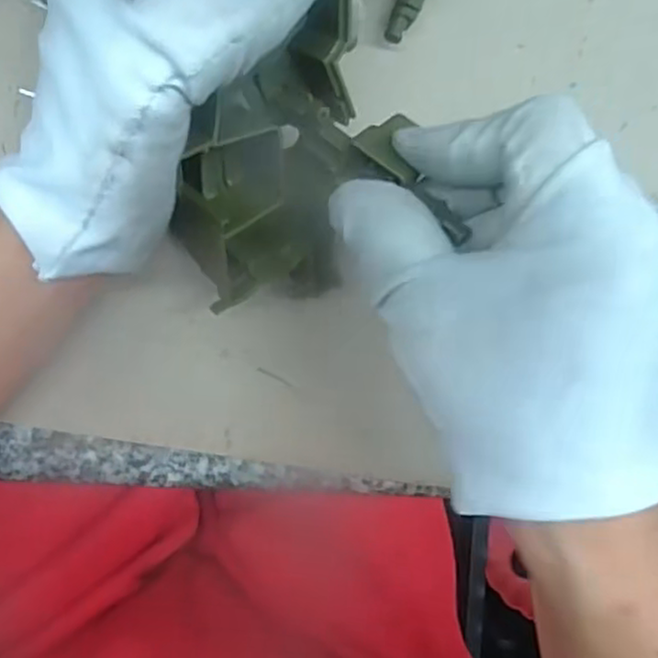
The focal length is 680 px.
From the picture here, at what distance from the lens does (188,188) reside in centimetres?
23.4

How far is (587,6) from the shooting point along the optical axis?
0.316 m

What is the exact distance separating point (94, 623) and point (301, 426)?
0.174 meters

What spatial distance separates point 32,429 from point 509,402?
0.570ft

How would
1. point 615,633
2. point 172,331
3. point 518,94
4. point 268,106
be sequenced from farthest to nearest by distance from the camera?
point 518,94 > point 172,331 > point 268,106 > point 615,633

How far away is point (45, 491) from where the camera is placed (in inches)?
14.48

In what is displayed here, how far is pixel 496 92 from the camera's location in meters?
0.310

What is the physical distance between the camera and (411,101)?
307mm

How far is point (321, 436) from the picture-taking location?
28.3 centimetres

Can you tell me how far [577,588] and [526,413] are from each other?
5.3cm

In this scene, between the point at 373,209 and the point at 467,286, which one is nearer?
the point at 467,286

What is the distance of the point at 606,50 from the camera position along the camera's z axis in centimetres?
31.9

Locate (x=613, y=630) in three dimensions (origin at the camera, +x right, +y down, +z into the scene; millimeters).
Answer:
(72, 81, 200)

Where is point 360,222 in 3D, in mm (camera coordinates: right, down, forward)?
(7, -32, 218)

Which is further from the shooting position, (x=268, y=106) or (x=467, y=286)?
(x=268, y=106)

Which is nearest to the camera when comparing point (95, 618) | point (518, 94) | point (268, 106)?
point (268, 106)

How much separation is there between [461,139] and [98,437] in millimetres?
167

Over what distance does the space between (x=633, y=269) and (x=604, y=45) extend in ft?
0.594

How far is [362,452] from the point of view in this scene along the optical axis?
0.939ft

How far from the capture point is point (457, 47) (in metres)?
0.306

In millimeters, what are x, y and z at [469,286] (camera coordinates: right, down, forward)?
(33, -10, 186)

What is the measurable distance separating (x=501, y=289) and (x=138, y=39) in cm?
10.8
